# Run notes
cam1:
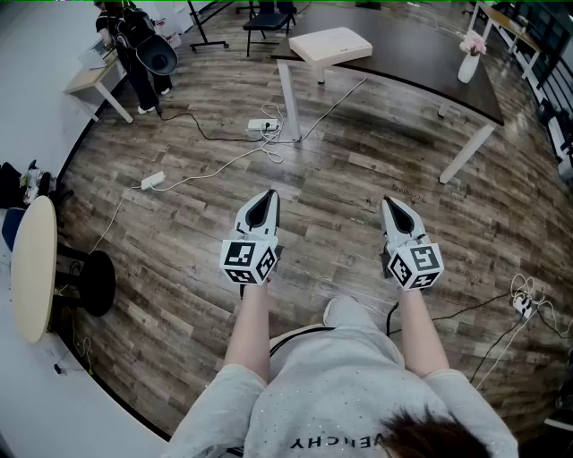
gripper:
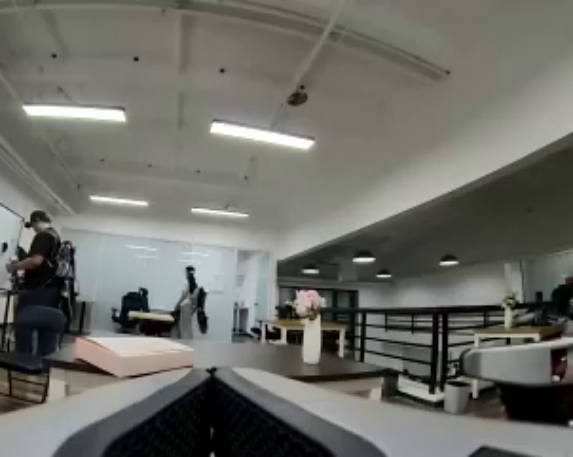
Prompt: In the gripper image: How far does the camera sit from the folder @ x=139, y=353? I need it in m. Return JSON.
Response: {"value_m": 0.71}

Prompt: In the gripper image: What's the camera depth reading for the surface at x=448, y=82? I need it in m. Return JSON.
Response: {"value_m": 3.06}

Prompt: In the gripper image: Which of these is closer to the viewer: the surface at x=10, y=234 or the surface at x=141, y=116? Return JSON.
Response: {"value": "surface at x=10, y=234"}

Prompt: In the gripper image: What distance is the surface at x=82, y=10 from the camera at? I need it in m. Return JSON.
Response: {"value_m": 2.00}

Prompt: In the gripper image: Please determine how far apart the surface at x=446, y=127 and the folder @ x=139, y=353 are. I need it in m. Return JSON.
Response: {"value_m": 3.60}

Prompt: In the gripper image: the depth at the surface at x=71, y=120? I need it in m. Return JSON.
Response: {"value_m": 3.67}

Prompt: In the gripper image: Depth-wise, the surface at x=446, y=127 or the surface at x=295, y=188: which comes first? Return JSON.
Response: {"value": "surface at x=446, y=127"}

